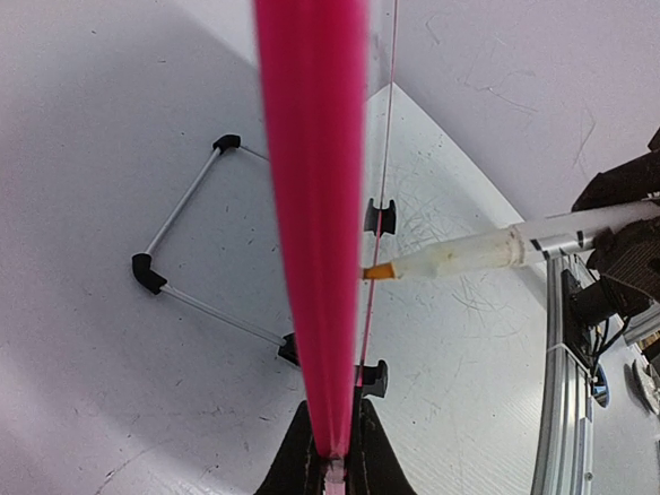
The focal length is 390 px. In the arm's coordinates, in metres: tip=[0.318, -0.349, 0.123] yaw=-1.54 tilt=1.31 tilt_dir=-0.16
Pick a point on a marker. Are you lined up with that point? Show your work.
Marker: at (524, 243)
Going straight down, the gripper lands at: (207, 458)
Gap right in the image ~ 0.011 m
Gap up in the image ~ 0.021 m
Image right, in the arm's axes = (cos(yaw), sin(yaw)) = (cos(-1.54), sin(-1.54)) = (0.031, -1.000)
Image up, in the arm's axes = (-sin(yaw), cos(yaw)) = (1.000, 0.031)
Move = gap right * image right + gap up * image up = 0.011 * (0.031, -1.000) + 0.021 * (1.000, 0.031) = (0.021, -0.010) m
New position = tip + move = (0.318, -0.349) + (0.021, -0.010) = (0.339, -0.359) m
Distance to move = sqrt(0.021**2 + (-0.010)**2) = 0.023 m
Lined up (within 0.02 m)? 0.023 >= 0.02, so no
